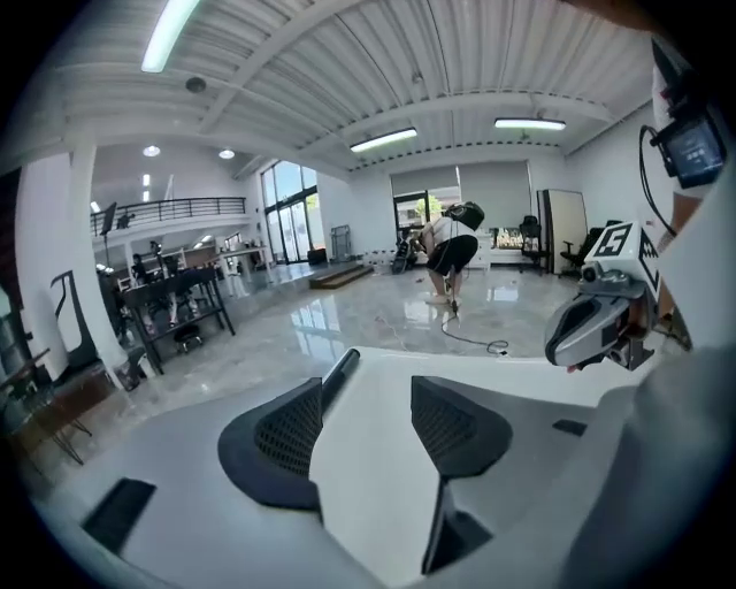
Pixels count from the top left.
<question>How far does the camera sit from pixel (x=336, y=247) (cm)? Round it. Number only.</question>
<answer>539</answer>
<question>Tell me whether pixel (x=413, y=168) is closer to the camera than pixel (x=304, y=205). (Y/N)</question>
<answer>Y.</answer>
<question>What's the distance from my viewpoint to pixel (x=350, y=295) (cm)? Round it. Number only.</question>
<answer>284</answer>
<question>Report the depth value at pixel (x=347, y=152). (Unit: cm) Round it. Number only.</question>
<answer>330</answer>
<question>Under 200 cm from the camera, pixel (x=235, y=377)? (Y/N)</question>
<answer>Y.</answer>
